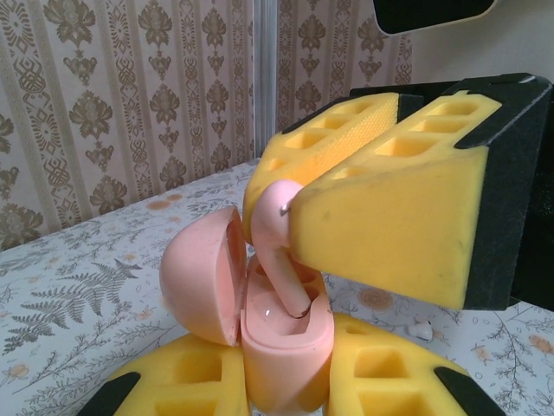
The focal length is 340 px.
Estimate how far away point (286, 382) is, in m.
0.07
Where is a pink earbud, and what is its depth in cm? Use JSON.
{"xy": [275, 227], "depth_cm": 7.0}
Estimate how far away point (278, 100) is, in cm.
84.1
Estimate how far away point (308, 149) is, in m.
0.09
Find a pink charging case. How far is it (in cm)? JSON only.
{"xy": [286, 351], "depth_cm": 6.4}
